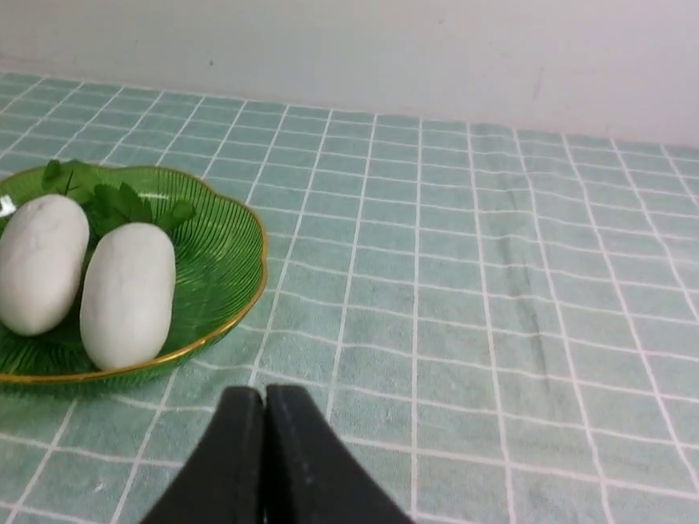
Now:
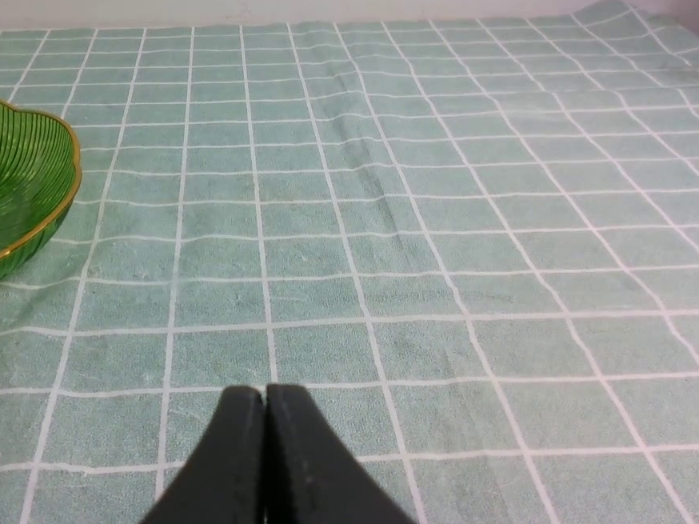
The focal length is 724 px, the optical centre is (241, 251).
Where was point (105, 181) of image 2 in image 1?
[281, 270]
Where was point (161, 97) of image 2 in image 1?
[339, 188]
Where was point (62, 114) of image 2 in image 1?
[250, 194]
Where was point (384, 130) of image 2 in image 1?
[548, 259]
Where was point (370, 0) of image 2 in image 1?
[554, 111]
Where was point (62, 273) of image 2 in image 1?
[238, 357]
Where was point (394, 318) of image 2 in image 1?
[531, 466]
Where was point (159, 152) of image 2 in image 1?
[331, 247]
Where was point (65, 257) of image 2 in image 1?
[241, 342]
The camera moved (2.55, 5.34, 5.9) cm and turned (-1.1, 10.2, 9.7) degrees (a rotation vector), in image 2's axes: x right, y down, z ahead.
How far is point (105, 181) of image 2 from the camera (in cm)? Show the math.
In image 1: (281, 270)
Lens distortion: small
Corrected for the turn = (281, 270) rotated by (1.1, -10.2, -9.7) degrees = (154, 260)
Shift in y = 260 - 181 = 79 px
Pixels from centre = 260 - 251 = 9 px
Depth = (focal length × move down - pixels from centre × move ahead) / shift = (724 × 5.34 - 9 × 5.9) / 79 = (3866.16 - 53.1) / 79 = 3813.06 / 79 = 48.3 cm
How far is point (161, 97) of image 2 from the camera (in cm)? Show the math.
In image 1: (339, 188)
Lens distortion: small
Corrected for the turn = (339, 188) rotated by (1.1, -10.2, -9.7) degrees = (197, 170)
Shift in y = 170 - 97 = 73 px
Pixels from centre = 170 - 251 = -81 px
Depth = (focal length × move down - pixels from centre × move ahead) / shift = (724 × 5.34 - (-81) × 5.9) / 73 = (3866.16 - (-477.9)) / 73 = 4344.06 / 73 = 59.5 cm
